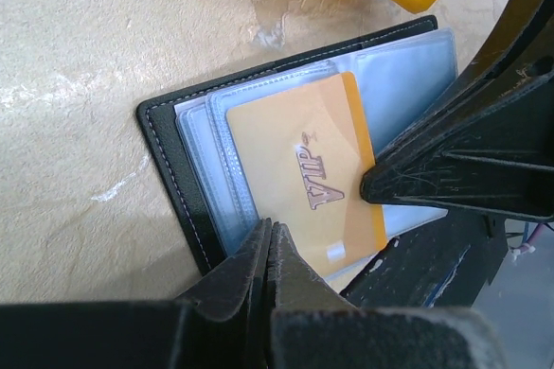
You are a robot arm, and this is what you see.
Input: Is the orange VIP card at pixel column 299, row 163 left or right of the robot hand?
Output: right
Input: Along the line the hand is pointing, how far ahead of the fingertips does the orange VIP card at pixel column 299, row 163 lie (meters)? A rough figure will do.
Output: 0.02
